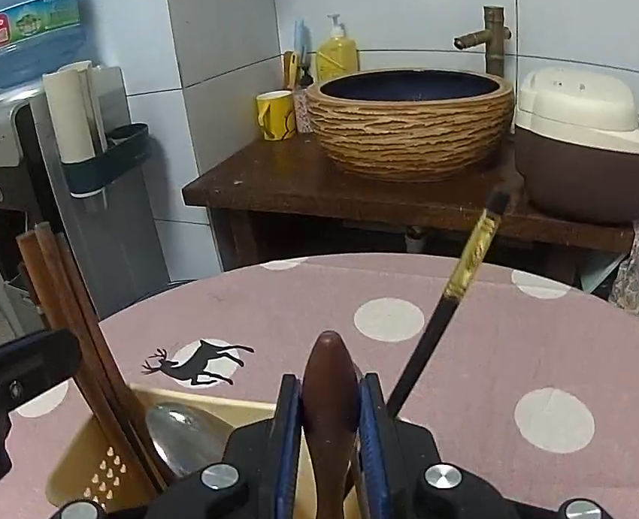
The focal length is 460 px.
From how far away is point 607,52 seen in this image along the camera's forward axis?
817mm

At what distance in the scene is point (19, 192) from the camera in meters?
0.741

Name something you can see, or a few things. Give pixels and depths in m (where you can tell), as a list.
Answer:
- metal spoon (178, 439): 0.172 m
- utensil (329, 387): 0.113 m
- rice cooker (586, 146): 0.518 m
- woven basin (408, 124): 0.673 m
- gold band (449, 297)

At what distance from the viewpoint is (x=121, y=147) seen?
79.0 centimetres

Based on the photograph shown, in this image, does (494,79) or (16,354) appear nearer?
(16,354)

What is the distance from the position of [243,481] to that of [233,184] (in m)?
0.817

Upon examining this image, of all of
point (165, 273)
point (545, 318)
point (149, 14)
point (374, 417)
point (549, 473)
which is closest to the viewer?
point (374, 417)

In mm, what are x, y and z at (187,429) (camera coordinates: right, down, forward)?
(-55, 70, 176)

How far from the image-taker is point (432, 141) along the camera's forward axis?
2.253 ft

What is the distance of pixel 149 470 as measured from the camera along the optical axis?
0.673 feet

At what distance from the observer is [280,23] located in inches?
42.90

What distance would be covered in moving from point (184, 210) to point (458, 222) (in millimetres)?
601

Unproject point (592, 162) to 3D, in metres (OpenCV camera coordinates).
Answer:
(0.360, -0.131, 0.525)

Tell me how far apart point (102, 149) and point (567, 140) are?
0.748m

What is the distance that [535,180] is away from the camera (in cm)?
61.1

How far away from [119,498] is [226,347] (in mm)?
268

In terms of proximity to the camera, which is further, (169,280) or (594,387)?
(169,280)

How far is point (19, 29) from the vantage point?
64.5 centimetres
